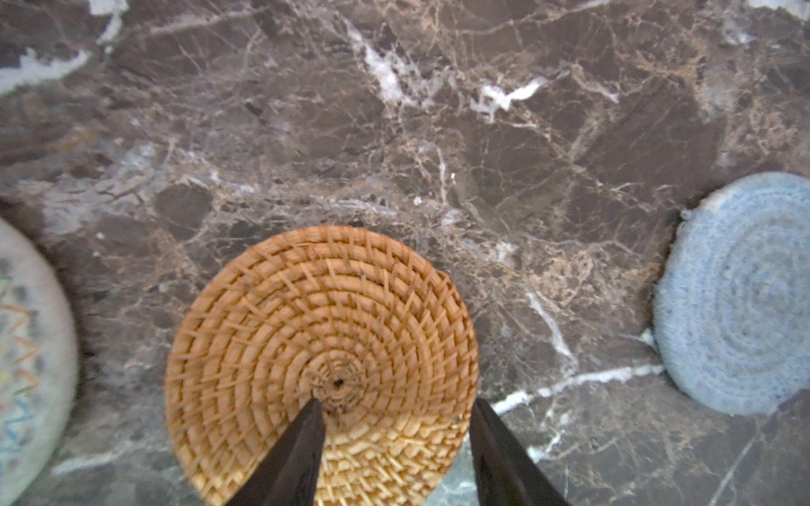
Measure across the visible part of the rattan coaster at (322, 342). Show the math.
Actual span: about 10.4 cm
Opposite edges: (167, 366), (478, 366)
Span in the image = 478 - 167 = 311 px
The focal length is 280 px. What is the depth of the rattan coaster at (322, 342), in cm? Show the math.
Depth = focal length * actual span / span in the image = 280 * 10.4 / 311 = 9.4 cm
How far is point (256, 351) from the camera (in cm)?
9.4
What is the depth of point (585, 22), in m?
0.112
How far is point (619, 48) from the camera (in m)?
0.116
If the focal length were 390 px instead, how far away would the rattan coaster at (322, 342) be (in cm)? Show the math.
Depth = focal length * actual span / span in the image = 390 * 10.4 / 311 = 13.0 cm
